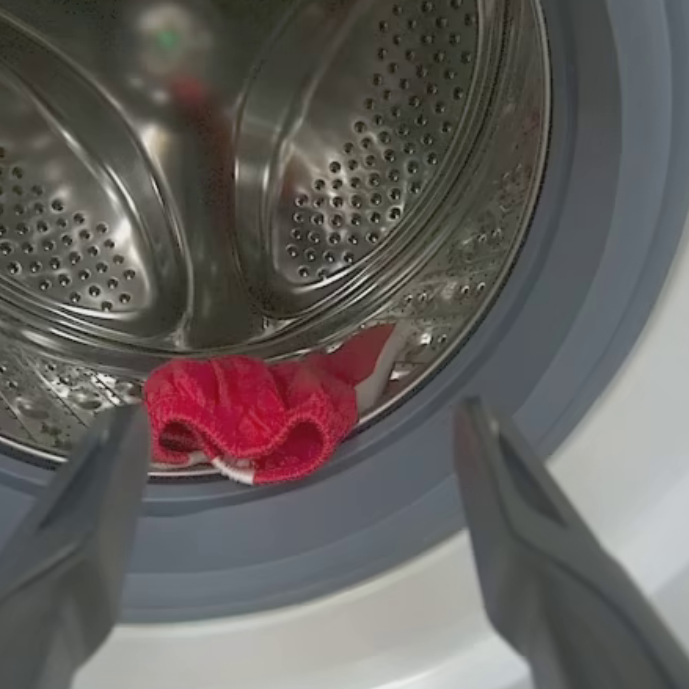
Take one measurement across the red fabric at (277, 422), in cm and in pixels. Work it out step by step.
Physical span ≈ 5.1 cm
Opposite edges: (267, 364), (287, 478)
Apparent span = sqrt((287 - 267)^2 + (478 - 364)^2) = 116 px
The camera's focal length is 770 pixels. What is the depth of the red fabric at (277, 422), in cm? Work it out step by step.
Distance = focal length * physical span / apparent span = 770 * 5.1 / 116 = 33.9 cm
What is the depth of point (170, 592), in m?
0.301
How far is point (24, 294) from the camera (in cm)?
56.7
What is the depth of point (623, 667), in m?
0.064
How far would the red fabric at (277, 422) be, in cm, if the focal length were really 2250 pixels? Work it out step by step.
Distance = focal length * physical span / apparent span = 2250 * 5.1 / 116 = 98.9 cm
